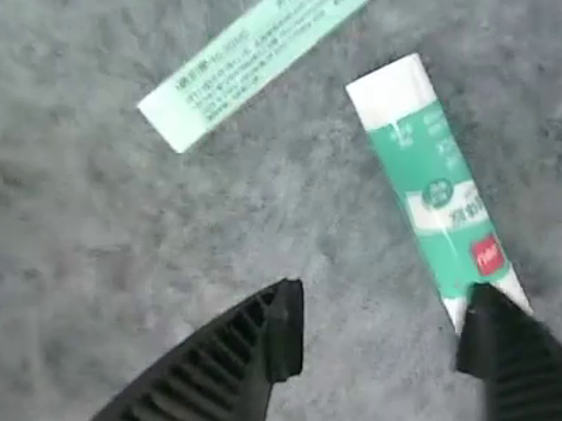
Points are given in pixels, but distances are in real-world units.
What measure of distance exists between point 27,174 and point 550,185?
142 mm

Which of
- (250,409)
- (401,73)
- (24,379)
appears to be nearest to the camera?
(250,409)

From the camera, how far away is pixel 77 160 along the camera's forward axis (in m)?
0.18

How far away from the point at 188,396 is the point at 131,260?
0.285 feet

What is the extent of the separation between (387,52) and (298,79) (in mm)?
25

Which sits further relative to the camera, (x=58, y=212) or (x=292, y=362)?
(x=58, y=212)

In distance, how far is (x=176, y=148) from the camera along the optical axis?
0.559ft

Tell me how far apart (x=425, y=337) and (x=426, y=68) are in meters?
0.07

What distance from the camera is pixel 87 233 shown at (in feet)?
0.58

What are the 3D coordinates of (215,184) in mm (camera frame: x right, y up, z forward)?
(-18, 7, 175)

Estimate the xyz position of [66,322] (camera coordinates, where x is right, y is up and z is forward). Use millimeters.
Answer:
(-58, -30, 181)

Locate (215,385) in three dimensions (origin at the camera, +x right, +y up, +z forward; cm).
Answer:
(-1.0, -2.7, 10.1)

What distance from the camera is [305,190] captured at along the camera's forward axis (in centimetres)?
17.4

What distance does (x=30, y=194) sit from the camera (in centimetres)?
17.8

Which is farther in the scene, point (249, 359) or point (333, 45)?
point (333, 45)

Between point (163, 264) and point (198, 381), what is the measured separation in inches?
3.17

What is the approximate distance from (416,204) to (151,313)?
79 mm

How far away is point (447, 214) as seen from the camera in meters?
0.15

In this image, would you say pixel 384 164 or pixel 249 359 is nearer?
pixel 249 359

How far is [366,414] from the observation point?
0.589ft

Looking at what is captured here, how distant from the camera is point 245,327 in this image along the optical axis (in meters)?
0.12

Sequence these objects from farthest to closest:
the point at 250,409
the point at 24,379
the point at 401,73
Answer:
the point at 24,379, the point at 401,73, the point at 250,409

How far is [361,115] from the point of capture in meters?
0.16
